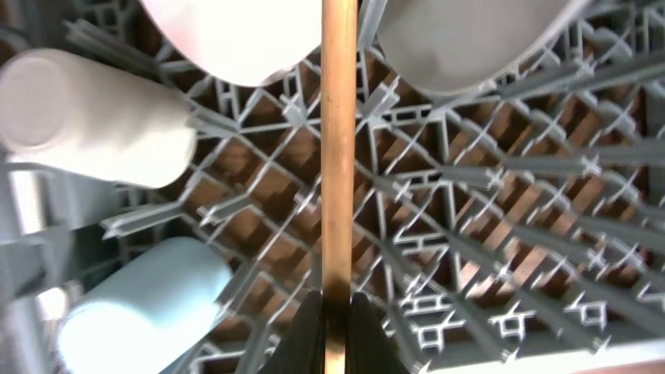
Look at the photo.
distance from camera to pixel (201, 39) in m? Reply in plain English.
Along the camera's viewing axis, pixel (201, 39) is 0.168 meters out.
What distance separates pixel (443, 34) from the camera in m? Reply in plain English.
The picture puts pixel (443, 34) at a depth of 0.199 meters.
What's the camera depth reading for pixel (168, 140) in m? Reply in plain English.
The z-distance from the camera to pixel (168, 140) is 0.213 meters.
